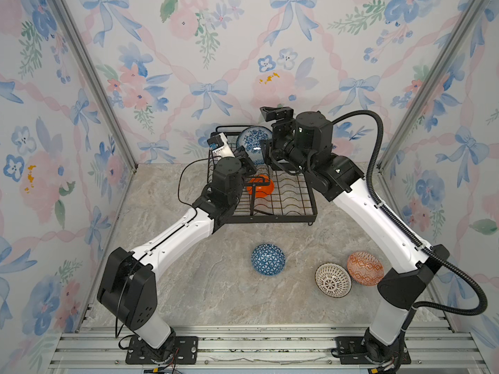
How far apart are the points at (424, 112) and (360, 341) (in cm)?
84.1
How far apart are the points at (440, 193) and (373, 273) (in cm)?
36.4
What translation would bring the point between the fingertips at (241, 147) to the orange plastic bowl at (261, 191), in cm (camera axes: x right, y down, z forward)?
8.1, 13.1, 30.4
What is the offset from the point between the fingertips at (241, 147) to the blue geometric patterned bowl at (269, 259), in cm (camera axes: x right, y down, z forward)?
9.6, 37.4, 14.2
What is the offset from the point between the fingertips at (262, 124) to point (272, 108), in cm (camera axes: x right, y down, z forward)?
2.1, -2.4, -5.3
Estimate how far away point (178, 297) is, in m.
0.853
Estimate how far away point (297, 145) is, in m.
0.523
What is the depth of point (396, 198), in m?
1.167
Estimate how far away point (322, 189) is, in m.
0.499
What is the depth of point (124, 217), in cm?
104.9
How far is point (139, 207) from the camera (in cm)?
107.7
